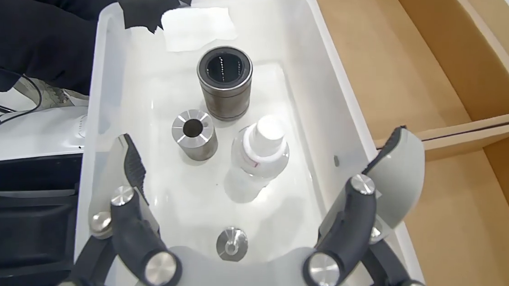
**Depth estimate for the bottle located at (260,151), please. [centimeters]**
roughly 11.8 cm

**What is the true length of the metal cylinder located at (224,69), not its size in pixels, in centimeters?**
roughly 7.7 cm

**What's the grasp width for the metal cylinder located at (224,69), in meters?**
roughly 0.046 m

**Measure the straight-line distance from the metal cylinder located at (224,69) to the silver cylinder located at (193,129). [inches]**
roughly 2.7 in

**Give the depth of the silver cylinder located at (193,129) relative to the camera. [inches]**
roughly 7.8 in

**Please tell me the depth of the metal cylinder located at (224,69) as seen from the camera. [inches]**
roughly 8.6 in

